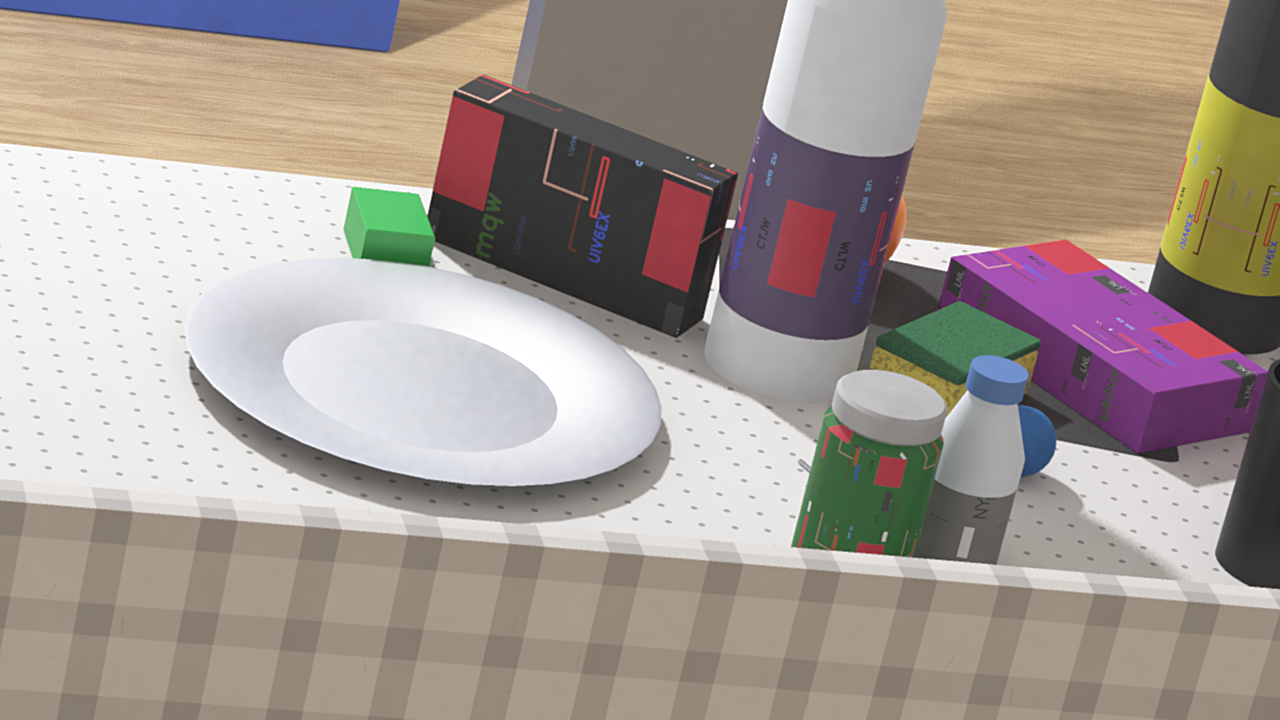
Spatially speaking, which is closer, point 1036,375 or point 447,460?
point 447,460

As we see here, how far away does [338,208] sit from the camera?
2967 mm

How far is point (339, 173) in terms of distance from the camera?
4784mm

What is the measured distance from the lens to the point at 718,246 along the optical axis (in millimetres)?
2910

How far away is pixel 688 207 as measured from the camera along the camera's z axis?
9.425 feet

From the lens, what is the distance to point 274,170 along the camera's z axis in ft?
15.611

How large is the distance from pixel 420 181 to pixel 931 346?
1971 mm

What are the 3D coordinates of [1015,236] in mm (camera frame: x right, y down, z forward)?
(372, -122, 4995)

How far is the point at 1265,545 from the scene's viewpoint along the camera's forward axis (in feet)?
9.051

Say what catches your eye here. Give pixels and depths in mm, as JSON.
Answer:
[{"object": "block", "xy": [388, 226], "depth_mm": 2887}, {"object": "plate", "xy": [423, 371], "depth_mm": 2785}]

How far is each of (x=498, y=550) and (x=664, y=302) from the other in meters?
0.604

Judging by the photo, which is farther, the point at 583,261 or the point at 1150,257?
the point at 1150,257

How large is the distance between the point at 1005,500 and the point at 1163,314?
0.415 meters

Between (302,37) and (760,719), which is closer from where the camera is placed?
(760,719)

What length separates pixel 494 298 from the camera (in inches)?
112.95

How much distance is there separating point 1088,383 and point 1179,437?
6.1 centimetres

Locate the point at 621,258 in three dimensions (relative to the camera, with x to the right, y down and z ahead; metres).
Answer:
(-0.011, -0.058, 2.902)

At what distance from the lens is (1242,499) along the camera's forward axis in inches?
108.92
